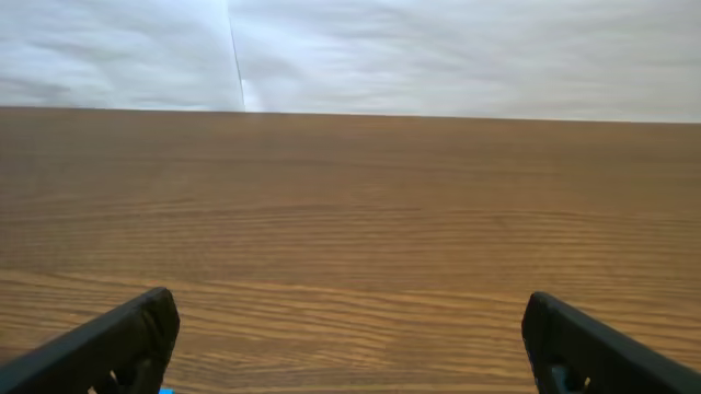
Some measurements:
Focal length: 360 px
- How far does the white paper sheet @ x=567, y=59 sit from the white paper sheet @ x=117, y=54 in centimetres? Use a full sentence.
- The segment joining the white paper sheet @ x=117, y=54 and the white paper sheet @ x=567, y=59 has a length of 72.6cm.
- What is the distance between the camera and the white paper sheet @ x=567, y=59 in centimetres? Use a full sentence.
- The range from the camera to the white paper sheet @ x=567, y=59 is 54.3cm.
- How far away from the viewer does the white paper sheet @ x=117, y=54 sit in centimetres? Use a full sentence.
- From where the picture was taken, the white paper sheet @ x=117, y=54 is about 59.8cm away.
